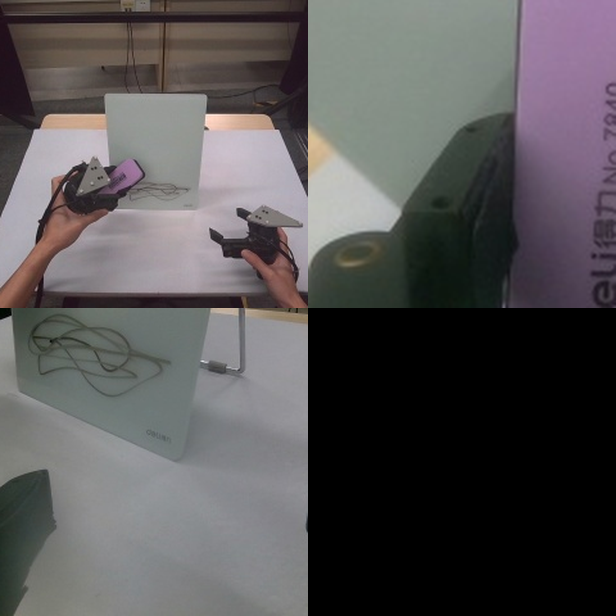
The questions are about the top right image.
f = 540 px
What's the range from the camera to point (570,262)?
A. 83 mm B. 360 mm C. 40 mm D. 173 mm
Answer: A
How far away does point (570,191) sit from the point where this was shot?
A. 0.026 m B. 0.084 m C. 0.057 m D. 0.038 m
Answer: B
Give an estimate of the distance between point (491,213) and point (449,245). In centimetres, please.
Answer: 1.0 cm
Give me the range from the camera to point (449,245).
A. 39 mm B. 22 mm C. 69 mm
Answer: C
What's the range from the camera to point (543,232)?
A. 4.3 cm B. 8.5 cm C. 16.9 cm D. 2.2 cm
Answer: B
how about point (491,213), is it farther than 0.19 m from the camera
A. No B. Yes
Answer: A
